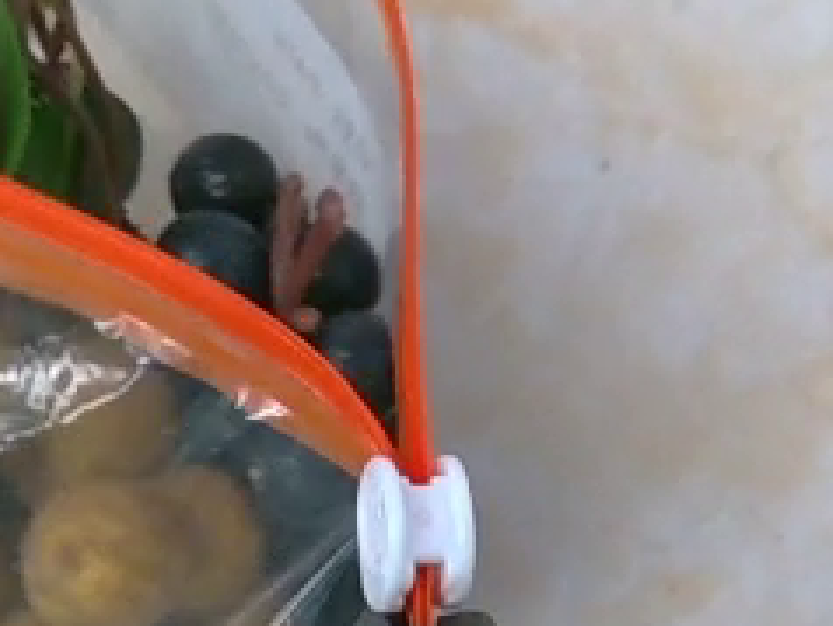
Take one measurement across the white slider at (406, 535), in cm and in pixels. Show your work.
Physical size: about 1.2 cm
Edge pixels: (358, 535), (474, 535)
Size in the image = 474 - 358 = 116 px
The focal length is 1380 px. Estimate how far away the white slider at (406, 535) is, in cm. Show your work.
Depth = focal length * physical size / size in the image = 1380 * 1.2 / 116 = 14.3 cm
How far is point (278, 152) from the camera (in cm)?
22.5
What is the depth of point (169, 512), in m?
0.17
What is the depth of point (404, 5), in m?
0.38
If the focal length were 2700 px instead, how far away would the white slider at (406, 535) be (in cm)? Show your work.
Depth = focal length * physical size / size in the image = 2700 * 1.2 / 116 = 27.9 cm
